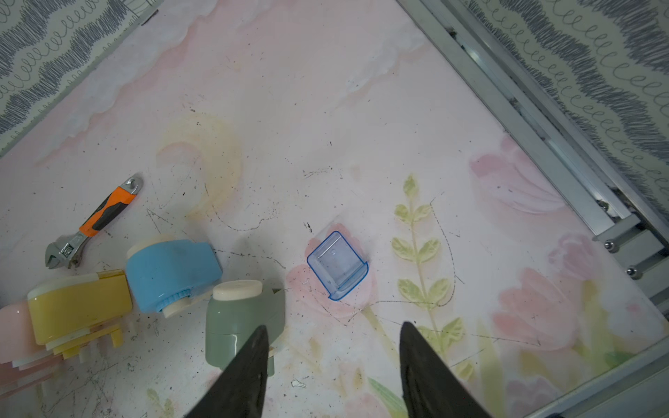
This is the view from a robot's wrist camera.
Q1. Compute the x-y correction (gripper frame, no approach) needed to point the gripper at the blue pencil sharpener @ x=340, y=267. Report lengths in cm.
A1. It's 1.0 cm right and 10.4 cm down in the gripper's frame.

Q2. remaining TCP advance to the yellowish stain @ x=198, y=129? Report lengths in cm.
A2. That'd be 29.3 cm.

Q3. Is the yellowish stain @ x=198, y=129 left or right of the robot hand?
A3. Left.

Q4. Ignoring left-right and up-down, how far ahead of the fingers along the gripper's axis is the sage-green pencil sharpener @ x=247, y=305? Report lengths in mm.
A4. 99 mm along the approach axis.

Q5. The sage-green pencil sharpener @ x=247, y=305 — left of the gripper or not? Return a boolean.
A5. True

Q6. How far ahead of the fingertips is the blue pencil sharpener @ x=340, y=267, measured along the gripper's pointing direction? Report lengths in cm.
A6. Still 16.2 cm.

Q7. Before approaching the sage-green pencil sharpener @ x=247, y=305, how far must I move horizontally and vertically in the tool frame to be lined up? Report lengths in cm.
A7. It's 8.2 cm left and 9.5 cm down.

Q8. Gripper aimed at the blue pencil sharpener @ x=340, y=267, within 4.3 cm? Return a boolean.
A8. False

